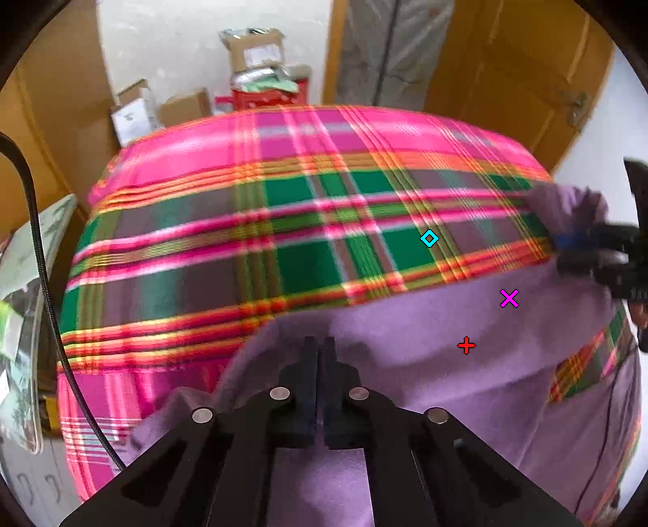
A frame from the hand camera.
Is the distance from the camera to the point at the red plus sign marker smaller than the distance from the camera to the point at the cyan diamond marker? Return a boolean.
True
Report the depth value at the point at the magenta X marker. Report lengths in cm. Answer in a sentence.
The range from the camera to the point at the magenta X marker is 15.3 cm.
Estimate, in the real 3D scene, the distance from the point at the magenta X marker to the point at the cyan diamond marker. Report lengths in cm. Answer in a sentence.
The segment joining the point at the magenta X marker and the point at the cyan diamond marker has a length of 8.2 cm.
